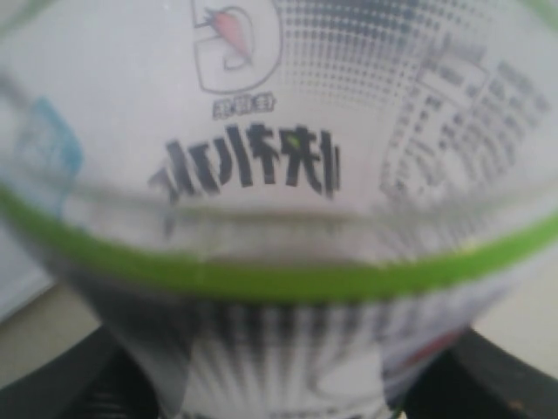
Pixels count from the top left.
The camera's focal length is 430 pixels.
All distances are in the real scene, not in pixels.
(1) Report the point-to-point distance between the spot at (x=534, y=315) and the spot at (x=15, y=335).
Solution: Best guess: 21.5 centimeters.
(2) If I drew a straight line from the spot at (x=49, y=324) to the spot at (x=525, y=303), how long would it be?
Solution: About 20.1 centimeters apart.
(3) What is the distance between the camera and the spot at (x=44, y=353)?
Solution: 17.1 centimeters, roughly.
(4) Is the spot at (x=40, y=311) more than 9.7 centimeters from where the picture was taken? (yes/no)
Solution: yes
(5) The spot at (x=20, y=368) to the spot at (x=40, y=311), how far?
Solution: Roughly 2.4 centimeters in a straight line.
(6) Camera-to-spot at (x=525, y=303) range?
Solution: Maybe 18.7 centimeters.
